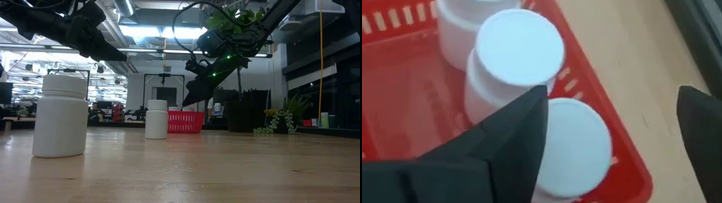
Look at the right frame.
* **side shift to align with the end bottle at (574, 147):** 1.3 centimetres to the left
